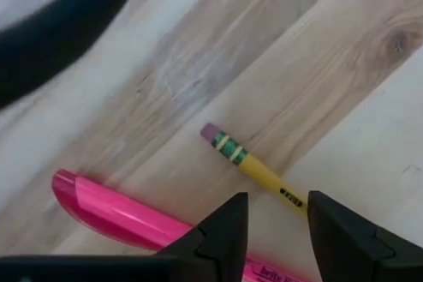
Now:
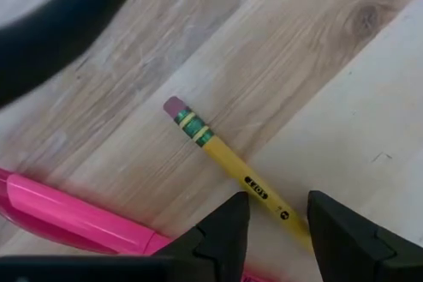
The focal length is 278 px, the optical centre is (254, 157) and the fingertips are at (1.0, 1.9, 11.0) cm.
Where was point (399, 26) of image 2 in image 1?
out of view
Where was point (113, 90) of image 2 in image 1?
[168, 102]
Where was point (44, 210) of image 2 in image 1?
[104, 209]
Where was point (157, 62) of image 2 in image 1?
[209, 79]
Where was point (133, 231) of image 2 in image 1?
[181, 230]
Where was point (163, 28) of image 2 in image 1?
[216, 49]
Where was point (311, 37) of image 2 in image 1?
[349, 59]
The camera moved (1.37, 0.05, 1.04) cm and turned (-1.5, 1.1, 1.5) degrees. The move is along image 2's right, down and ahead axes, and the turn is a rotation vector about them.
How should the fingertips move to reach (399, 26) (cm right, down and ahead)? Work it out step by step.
In image 1: out of view, so can't triangulate
Depth ≈ 9.8 cm
Right of the camera = (x - centre x) × depth / focal length = (399 - 254) × 9.8 / 278 = 5.1 cm
Down from the camera = (y - centre y) × depth / focal length = (26 - 157) × 9.8 / 278 = -4.6 cm
From the fingertips = (right, down, depth) - fingertips = (5.1, -4.6, 9.8) - (1.0, 1.9, 11.0) = (4.1, -6.5, -1.2) cm
If I closed now, would that point be between the fingertips? no
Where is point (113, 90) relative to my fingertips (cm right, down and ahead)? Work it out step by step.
In image 1: (168, 102)
Lens distortion: small
With the camera's turn undone = (168, 102) rotated by (1.5, -1.1, -1.5) degrees = (160, 96)
Shift in x = 160 - 113 = 47 px
Pixels from centre = 160 - 254 = -94 px
Depth = (focal length × move right - pixels from centre × move ahead) / shift = (278 × 1.37 - (-94) × 1.04) / 47 = (380.86 - (-97.76)) / 47 = 478.62 / 47 = 10.2 cm
Right of the camera = (x - centre x) × depth / focal length = (113 - 254) × 10.2 / 278 = -5.2 cm
Down from the camera = (y - centre y) × depth / focal length = (90 - 157) × 10.2 / 278 = -2.5 cm
From the fingertips = (right, down, depth) - fingertips = (-5.2, -2.5, 10.2) - (1.0, 1.9, 11.0) = (-6.2, -4.4, -0.8) cm
If I closed now, would that point be between the fingertips? no
